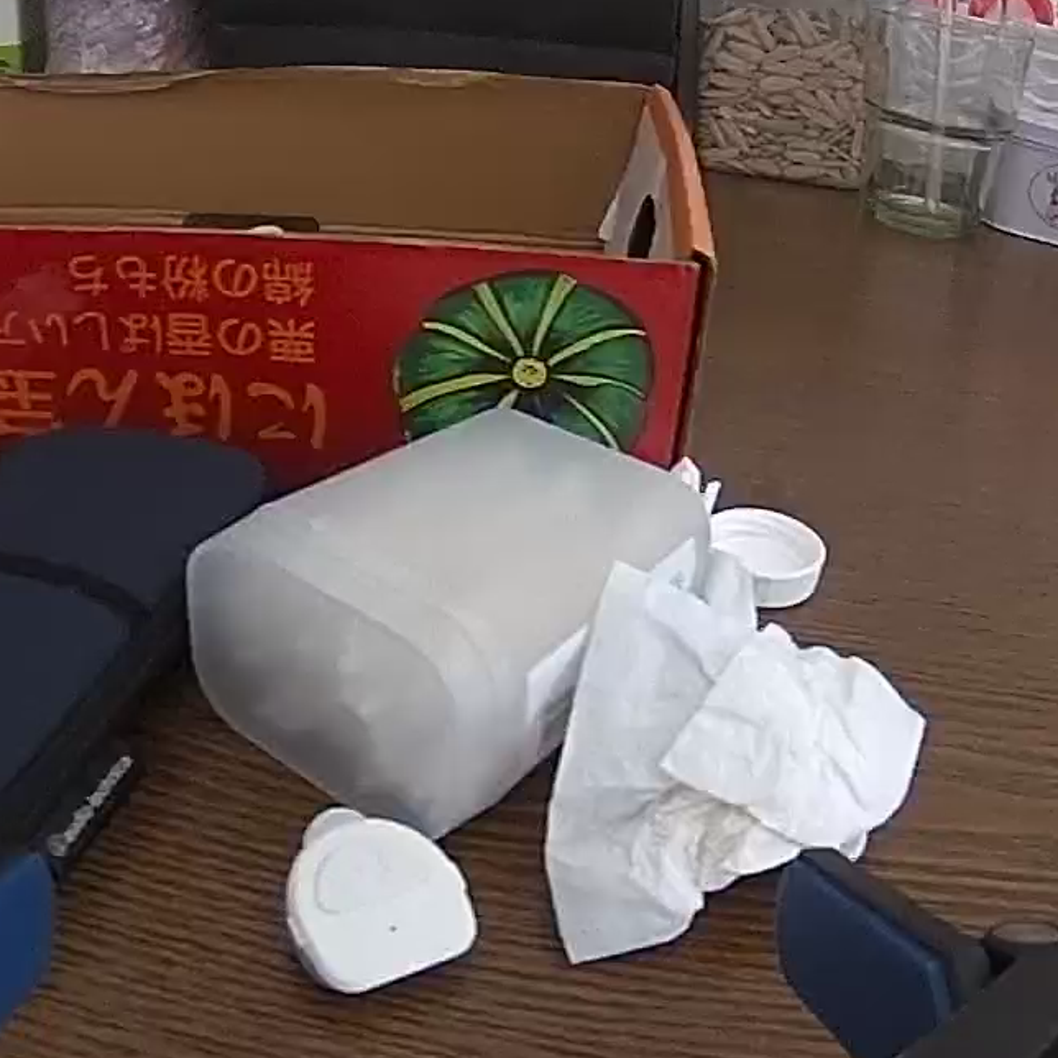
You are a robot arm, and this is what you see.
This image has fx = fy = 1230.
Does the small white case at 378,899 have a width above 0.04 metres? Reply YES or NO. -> NO
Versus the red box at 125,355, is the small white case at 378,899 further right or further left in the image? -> Right
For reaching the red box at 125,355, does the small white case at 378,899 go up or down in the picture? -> Up
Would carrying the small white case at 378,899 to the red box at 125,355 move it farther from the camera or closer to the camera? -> Farther
